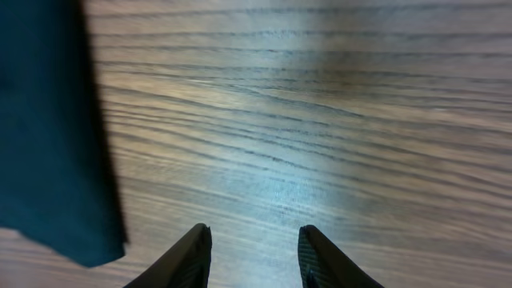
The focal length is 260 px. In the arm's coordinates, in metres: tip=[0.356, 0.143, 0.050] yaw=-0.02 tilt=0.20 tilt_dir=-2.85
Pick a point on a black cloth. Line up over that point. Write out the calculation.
Black cloth: pixel (59, 203)
Where the gripper would land: (274, 156)
Offset right in the image ≈ -0.138 m
Offset up in the image ≈ -0.042 m
Image right, in the arm's axes = (cos(yaw), sin(yaw)) = (cos(-0.02), sin(-0.02)) = (1.000, -0.020)
Image up, in the arm's axes = (-sin(yaw), cos(yaw)) = (0.020, 1.000)
Move = offset right · image right + offset up · image up = -0.138 · (1.000, -0.020) + (-0.042) · (0.020, 1.000) = (-0.139, -0.039) m
New position = tip + move = (0.356, 0.143) + (-0.139, -0.039) = (0.217, 0.104) m
Length of the move = √((-0.139)² + (-0.039)²) = 0.144 m
Lined up before moving (within 0.02 m)? 0.144 ≥ 0.02, so no
